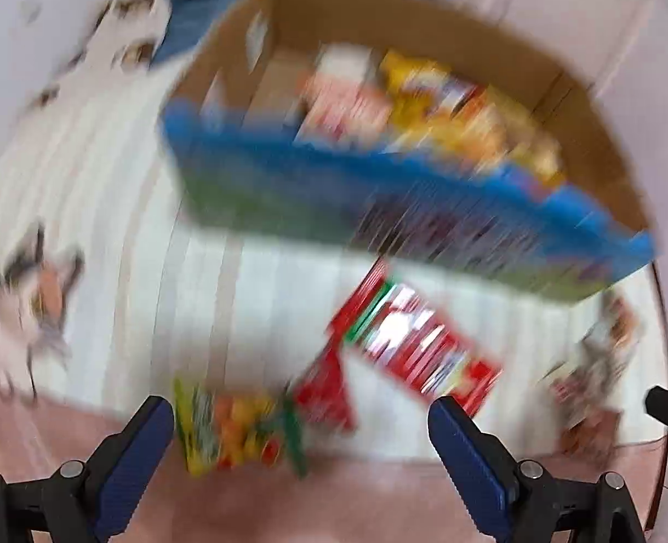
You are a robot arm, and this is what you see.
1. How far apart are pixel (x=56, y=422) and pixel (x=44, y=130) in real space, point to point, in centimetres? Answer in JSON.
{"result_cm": 33.6}
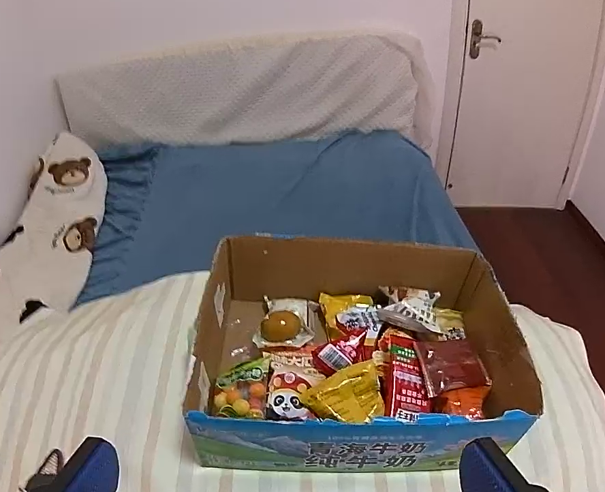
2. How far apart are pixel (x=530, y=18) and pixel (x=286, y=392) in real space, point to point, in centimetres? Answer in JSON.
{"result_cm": 197.5}
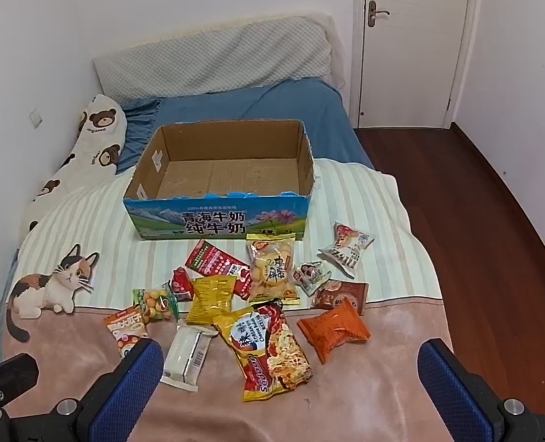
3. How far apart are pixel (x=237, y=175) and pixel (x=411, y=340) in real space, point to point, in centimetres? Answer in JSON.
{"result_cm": 51.8}
